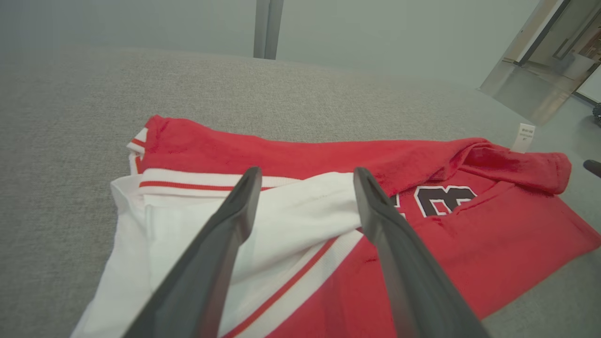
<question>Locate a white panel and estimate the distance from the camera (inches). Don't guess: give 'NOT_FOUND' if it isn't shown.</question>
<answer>(301, 211), 5.6in</answer>
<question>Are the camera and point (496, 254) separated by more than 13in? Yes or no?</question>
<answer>No</answer>
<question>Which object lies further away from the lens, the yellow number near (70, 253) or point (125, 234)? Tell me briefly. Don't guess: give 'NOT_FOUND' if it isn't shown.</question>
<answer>NOT_FOUND</answer>
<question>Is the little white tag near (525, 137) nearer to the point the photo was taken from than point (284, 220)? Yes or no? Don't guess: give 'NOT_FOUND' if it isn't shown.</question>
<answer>No</answer>
